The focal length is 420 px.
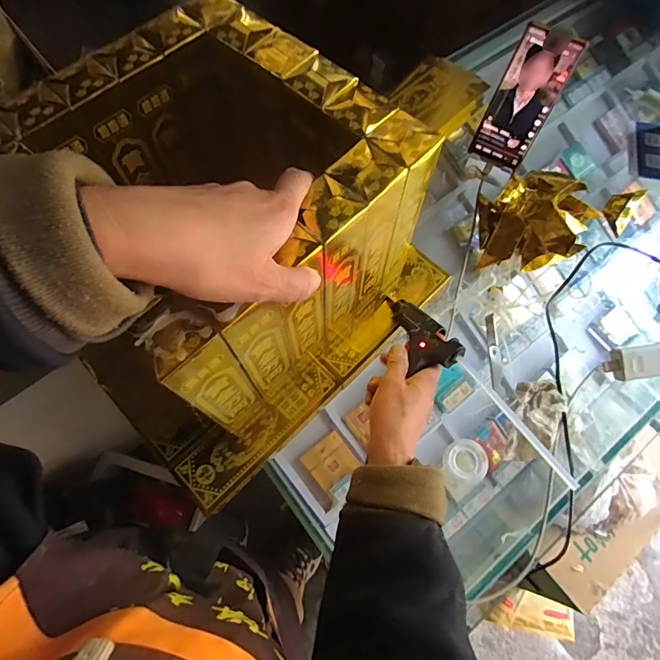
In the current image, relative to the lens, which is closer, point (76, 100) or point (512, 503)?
point (76, 100)

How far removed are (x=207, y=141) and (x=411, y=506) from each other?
394mm

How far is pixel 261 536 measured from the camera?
1.193 m

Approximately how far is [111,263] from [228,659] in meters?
0.208

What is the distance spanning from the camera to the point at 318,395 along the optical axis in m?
0.476

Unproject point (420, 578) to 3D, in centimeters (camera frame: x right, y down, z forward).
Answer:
(6.6, 18.2, 31.0)

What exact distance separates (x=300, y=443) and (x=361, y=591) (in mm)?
307

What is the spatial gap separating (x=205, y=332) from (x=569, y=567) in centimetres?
69.5

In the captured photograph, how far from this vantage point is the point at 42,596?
24.6 centimetres

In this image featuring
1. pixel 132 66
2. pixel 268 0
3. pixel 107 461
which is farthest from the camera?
pixel 268 0

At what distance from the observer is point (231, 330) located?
10.07 inches

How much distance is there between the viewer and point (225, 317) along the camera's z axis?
25.1 centimetres

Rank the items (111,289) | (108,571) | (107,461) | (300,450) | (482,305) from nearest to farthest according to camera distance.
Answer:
1. (111,289)
2. (108,571)
3. (482,305)
4. (300,450)
5. (107,461)

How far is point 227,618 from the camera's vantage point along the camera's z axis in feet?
0.898

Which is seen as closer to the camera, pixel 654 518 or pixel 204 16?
pixel 204 16

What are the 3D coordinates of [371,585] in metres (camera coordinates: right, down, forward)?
(0.032, 0.193, 0.319)

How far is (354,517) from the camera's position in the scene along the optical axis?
1.180ft

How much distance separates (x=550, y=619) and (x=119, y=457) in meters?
1.076

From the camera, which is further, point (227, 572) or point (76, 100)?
point (227, 572)

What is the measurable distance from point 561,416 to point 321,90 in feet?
1.390

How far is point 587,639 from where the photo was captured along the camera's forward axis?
3.655 feet

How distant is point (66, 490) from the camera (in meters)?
1.048

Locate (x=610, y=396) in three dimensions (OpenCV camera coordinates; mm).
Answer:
(472, 112, 711)
